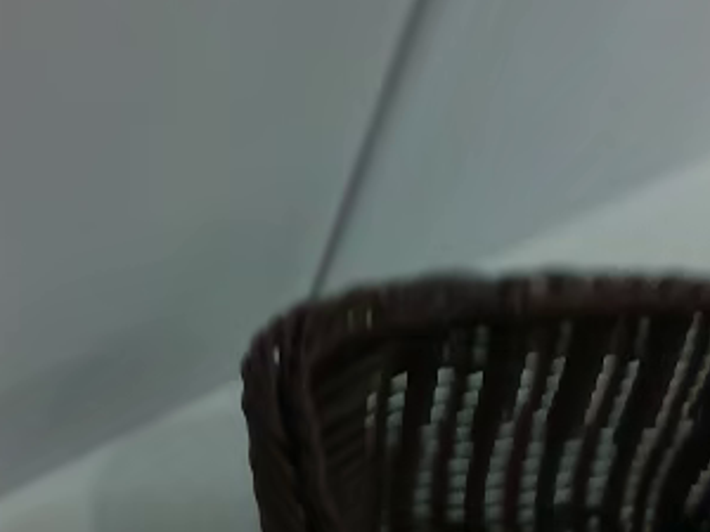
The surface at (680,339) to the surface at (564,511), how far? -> Approximately 8.3cm
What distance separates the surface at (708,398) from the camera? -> Approximately 51.5cm
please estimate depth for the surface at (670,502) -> Approximately 54.5cm
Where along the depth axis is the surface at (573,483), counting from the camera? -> Approximately 52.8cm
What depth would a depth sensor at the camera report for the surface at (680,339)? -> Approximately 49.4cm
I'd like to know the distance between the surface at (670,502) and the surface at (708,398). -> Approximately 5.2cm
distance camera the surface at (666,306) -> Approximately 48.1cm
